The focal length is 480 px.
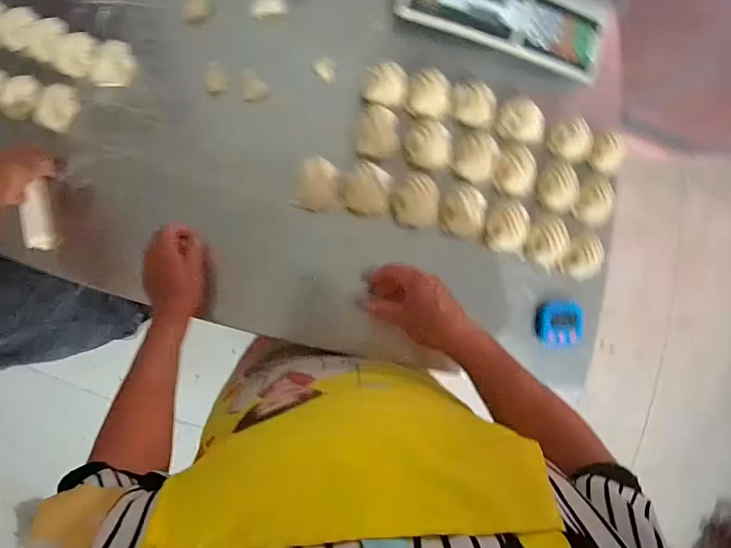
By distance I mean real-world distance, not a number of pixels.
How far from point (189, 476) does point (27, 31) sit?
67.3cm

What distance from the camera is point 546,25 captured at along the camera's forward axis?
1.989ft

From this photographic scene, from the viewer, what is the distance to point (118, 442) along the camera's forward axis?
1.313 ft

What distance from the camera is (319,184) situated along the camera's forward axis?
579mm

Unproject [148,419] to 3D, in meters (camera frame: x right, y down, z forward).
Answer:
(-0.211, 0.152, 0.429)

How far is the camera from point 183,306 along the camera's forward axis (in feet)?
1.66

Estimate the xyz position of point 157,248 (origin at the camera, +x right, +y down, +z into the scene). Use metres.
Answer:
(-0.242, -0.025, 0.523)

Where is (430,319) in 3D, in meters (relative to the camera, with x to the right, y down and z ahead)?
(0.067, 0.047, 0.487)

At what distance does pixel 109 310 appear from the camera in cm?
104.8

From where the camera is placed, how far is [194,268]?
547mm

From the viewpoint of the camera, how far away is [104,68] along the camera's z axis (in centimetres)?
54.3

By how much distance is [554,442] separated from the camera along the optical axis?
0.42m

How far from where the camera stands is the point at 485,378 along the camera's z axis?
1.533 feet
